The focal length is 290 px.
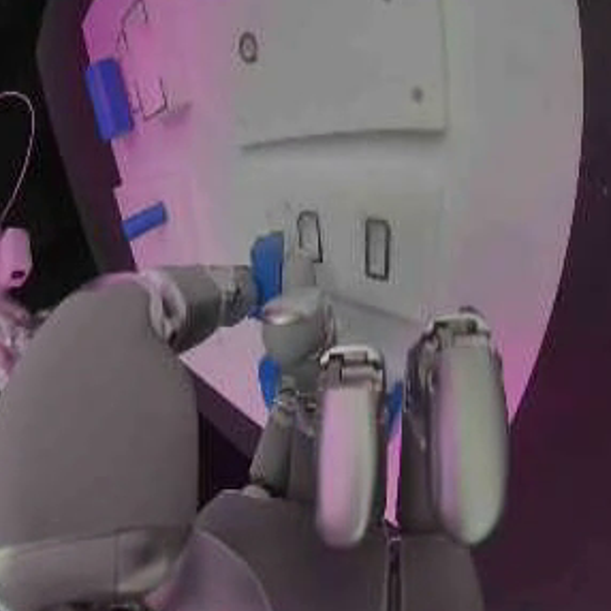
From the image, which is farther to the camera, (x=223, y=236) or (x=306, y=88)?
(x=223, y=236)

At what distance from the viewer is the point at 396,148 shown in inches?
4.55

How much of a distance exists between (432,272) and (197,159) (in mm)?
160

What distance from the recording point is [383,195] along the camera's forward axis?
0.122 meters

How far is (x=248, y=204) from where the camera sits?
17.4 centimetres

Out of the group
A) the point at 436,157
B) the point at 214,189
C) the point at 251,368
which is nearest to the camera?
the point at 436,157

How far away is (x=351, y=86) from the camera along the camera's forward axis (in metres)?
0.108

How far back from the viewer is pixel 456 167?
104 mm

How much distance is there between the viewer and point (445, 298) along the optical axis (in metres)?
0.127

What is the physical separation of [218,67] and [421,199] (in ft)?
0.396

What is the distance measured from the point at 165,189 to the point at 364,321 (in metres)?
0.184

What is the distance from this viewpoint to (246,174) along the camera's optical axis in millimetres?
167

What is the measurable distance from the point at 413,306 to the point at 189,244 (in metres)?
0.184

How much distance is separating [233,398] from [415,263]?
0.825 ft

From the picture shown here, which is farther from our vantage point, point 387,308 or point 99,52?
point 99,52

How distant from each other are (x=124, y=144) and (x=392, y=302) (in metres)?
0.275

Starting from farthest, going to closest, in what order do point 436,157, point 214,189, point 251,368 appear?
point 251,368, point 214,189, point 436,157

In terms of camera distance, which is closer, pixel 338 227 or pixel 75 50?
pixel 338 227

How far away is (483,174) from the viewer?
0.098 meters

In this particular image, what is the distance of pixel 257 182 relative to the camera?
164mm

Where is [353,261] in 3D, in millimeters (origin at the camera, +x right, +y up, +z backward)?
(24, 17, -143)

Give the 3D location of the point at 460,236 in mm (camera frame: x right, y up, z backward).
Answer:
(64, 23, -113)

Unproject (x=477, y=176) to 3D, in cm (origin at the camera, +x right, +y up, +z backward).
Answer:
(6.7, 3.9, -10.0)
